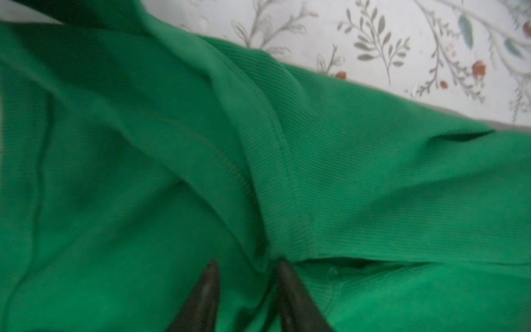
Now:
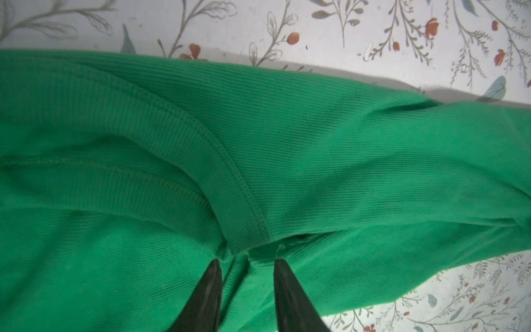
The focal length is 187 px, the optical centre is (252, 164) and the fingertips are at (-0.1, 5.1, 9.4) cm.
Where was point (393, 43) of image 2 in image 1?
[440, 82]
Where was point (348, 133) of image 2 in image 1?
[409, 153]
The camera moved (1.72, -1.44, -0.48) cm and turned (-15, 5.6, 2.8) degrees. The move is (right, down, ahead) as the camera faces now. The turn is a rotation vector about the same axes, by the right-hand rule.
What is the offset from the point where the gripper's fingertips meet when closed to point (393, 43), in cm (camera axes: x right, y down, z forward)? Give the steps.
Match in image 1: (440, 82)
Lens distortion: small
With the camera's turn undone = (440, 82) rotated by (15, -5.6, -2.8) degrees = (428, 16)
Shift in x = 428 - 393 = 35 px
Pixels from centre = 428 - 252 = 176 px
Depth = (focal length × move right - pixels from centre × move ahead) / shift = (187 × 1.72 - 176 × (-0.48)) / 35 = (321.64 - (-84.48)) / 35 = 406.12 / 35 = 11.6 cm
Right of the camera ≈ 8.8 cm
Down from the camera ≈ -7.1 cm
Offset = (right, down, depth) - fingertips = (8.8, -7.1, 11.6) - (-0.1, 5.1, 9.4) = (8.9, -12.2, 2.2) cm
Between the fingers? no
